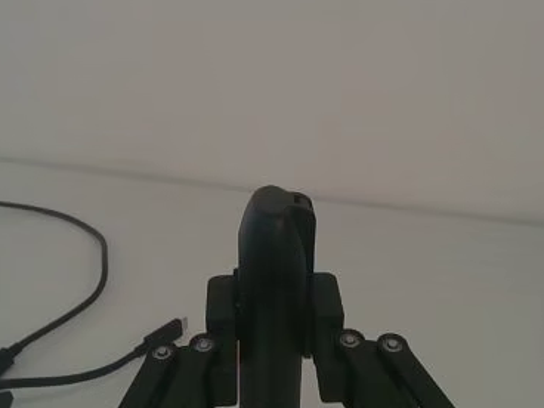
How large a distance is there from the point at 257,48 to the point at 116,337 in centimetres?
25.5

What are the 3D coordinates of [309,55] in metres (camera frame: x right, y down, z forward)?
(0.030, -0.119, 0.464)

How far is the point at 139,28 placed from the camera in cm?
47.6

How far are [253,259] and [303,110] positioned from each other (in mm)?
353

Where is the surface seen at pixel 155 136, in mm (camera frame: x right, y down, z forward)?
(-107, -62, 531)

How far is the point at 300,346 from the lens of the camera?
16.1 centimetres

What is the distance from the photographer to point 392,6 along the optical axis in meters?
0.43

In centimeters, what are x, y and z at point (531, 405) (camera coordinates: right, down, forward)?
(13.0, 10.2, 29.9)

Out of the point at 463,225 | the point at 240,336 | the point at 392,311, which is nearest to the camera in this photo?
the point at 240,336

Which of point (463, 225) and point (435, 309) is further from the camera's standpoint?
point (463, 225)

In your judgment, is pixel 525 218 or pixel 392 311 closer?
pixel 392 311

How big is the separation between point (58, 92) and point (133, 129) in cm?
7.7

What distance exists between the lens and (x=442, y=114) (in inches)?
18.55

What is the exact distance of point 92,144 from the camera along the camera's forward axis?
0.54 metres

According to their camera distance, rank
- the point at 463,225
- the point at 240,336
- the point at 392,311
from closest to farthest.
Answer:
the point at 240,336
the point at 392,311
the point at 463,225

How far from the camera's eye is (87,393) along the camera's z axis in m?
0.30

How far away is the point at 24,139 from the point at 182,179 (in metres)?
0.17

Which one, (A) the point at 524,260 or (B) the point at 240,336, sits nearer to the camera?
(B) the point at 240,336

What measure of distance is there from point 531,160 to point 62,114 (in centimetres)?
41.4

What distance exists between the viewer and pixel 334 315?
0.16 meters

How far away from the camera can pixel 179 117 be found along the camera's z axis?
1.692 ft

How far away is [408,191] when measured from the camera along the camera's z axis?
510 millimetres

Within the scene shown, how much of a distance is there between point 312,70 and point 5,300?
28.6 centimetres
